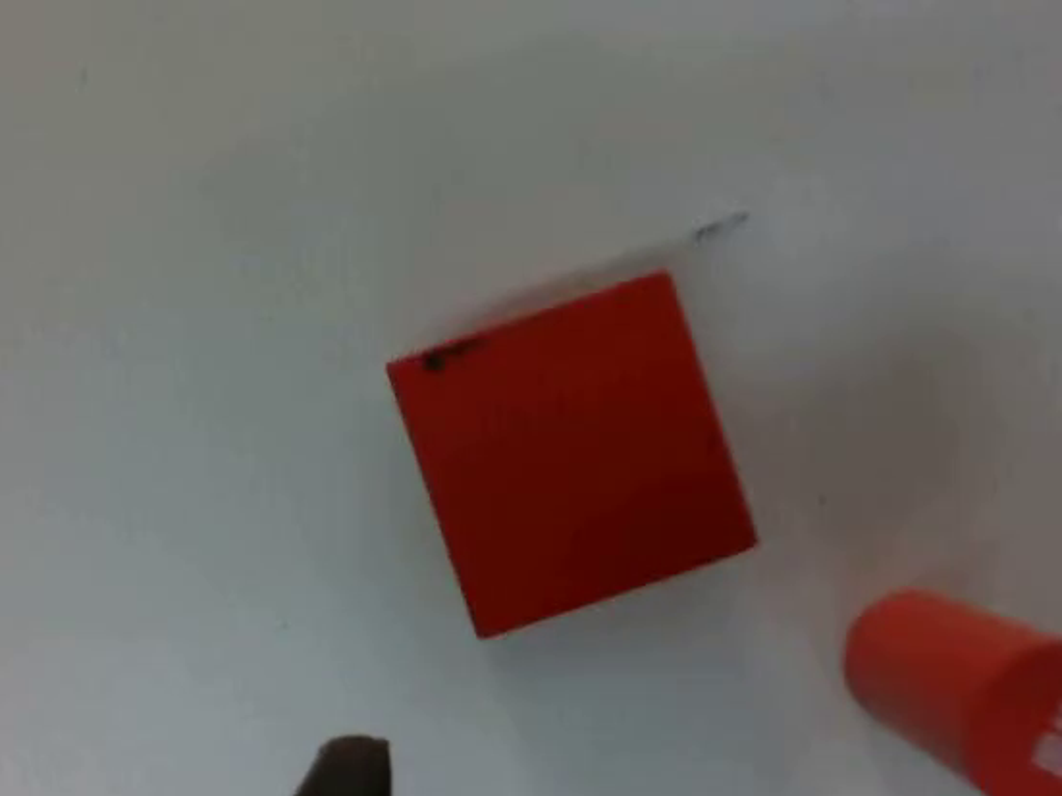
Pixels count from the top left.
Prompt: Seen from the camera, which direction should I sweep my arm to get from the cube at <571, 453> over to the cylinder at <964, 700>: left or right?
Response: Right

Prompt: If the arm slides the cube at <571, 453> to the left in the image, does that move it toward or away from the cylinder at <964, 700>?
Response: Away from

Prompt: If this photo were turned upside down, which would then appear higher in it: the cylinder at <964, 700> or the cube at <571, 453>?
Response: The cylinder

